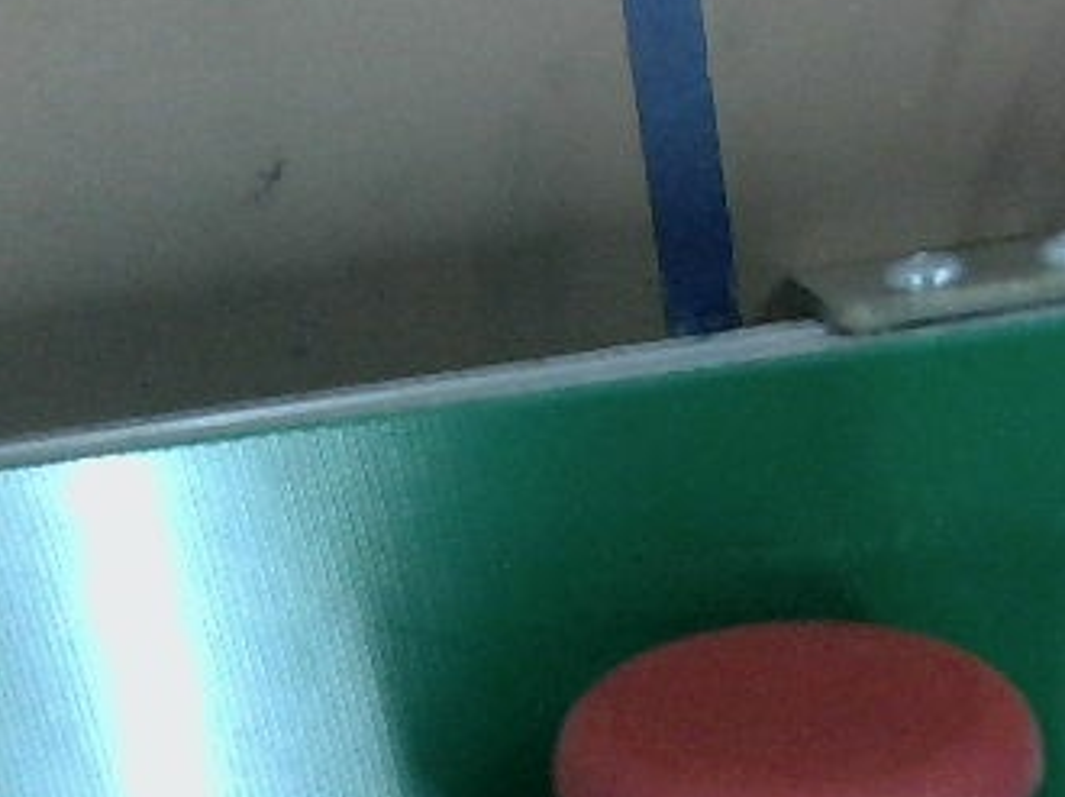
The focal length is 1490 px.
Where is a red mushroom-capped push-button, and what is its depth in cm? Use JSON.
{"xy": [785, 766], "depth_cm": 11.4}
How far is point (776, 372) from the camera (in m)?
0.14
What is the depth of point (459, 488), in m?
0.14
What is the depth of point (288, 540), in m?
0.14
